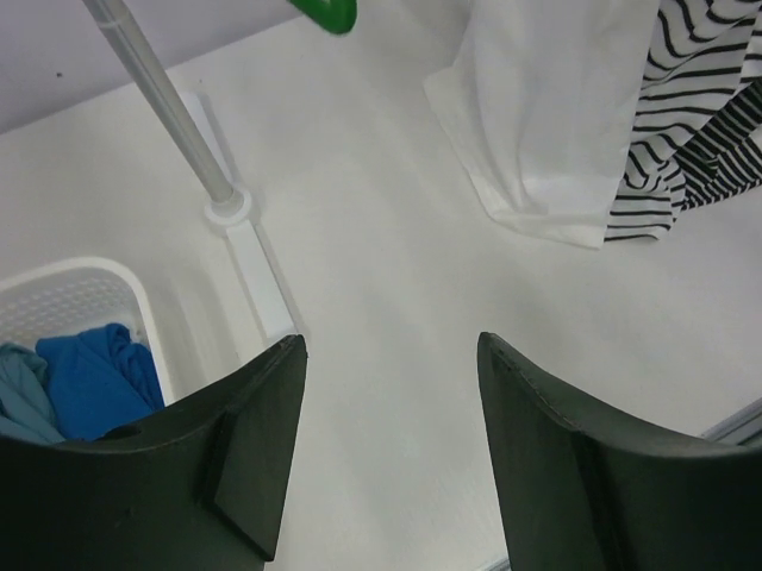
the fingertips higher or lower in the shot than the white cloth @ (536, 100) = Lower
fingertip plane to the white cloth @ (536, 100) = 0.370m
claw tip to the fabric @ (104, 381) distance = 0.386m
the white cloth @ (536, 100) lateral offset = Right by 0.148m
